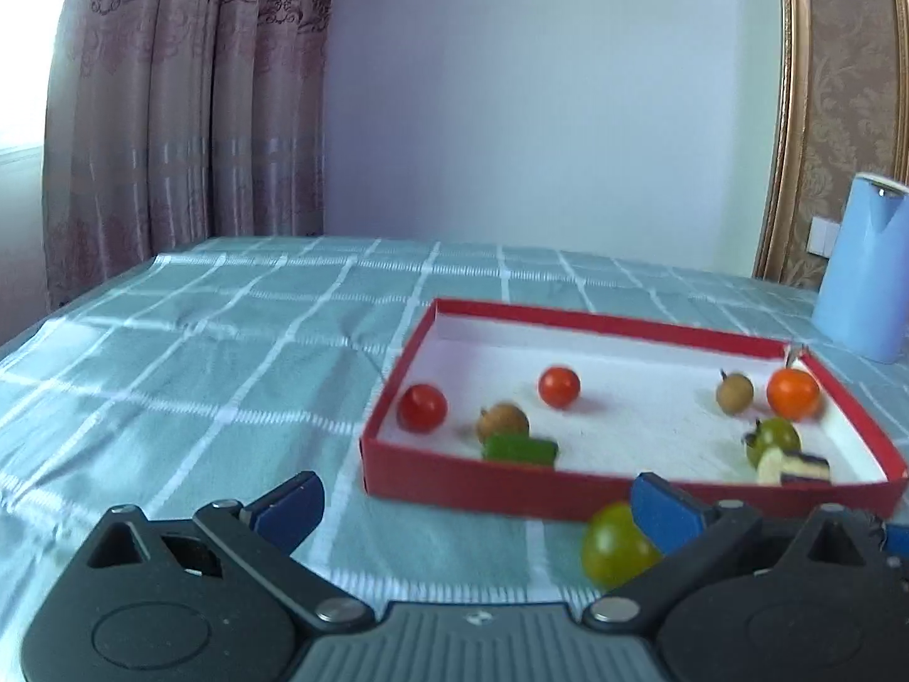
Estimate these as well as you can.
Question: Relative to the red tray at x=643, y=413, which way is the light blue kettle at x=869, y=283 in the photo: right or left?
A) right B) left
Answer: A)

Question: Is a finger opening of 40 mm too small for the red tomato at x=423, y=404?
A) No B) Yes
Answer: A)

Question: In the photo, is the red tomato at x=423, y=404 right or left of the red tray at x=643, y=413?
A) left B) right
Answer: A)

Question: Up or down in the image: which way must the light blue kettle at x=869, y=283 move to reach the green tomato at x=779, y=433?
A) down B) up
Answer: A)

Question: Measured from the camera, is the red tray at x=643, y=413 farther or closer than the light blue kettle at x=869, y=283?
A) farther B) closer
Answer: B)

Question: As the image shows it, is the red tomato at x=423, y=404 left or right of the green tomato at x=779, y=433?
A) left B) right
Answer: A)

Question: would the light blue kettle at x=869, y=283 travel farther from the camera or closer to it on its way to the green tomato at x=779, y=433?
A) closer B) farther
Answer: A)

